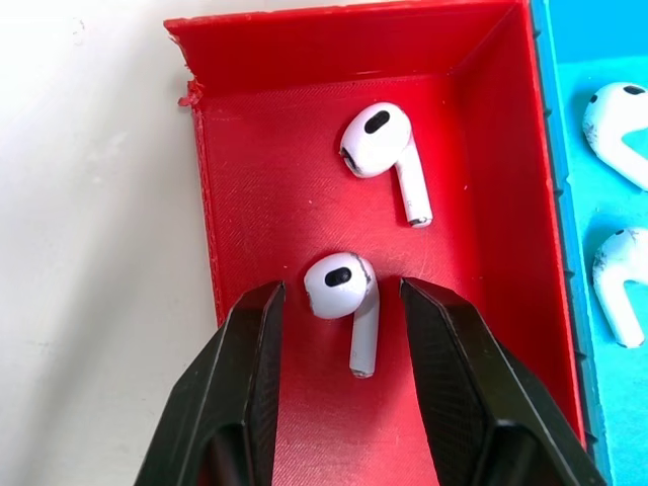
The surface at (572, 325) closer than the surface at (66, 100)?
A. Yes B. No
A
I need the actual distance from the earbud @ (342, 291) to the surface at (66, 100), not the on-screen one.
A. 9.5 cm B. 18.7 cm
A
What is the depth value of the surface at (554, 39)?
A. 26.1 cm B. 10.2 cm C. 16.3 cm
B
